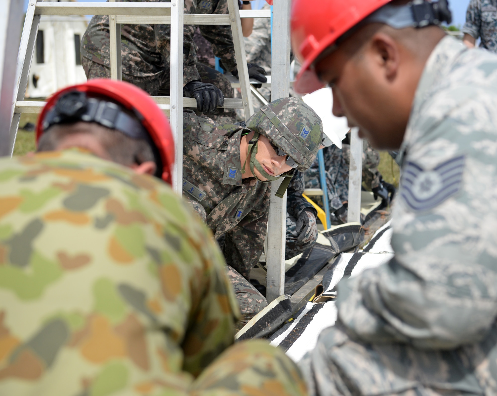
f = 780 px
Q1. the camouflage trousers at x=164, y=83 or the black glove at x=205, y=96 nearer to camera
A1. The black glove, by the look of it.

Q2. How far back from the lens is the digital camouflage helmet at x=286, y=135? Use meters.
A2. Its depth is about 2.539 m.

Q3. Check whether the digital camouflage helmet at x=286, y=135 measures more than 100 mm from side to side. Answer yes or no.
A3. yes

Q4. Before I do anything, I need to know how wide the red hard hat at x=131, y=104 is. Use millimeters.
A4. Around 229 mm across.

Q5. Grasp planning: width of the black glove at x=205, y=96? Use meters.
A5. Probably around 0.094 m.

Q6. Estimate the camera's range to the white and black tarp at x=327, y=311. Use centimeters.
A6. 257.8 cm from the camera.

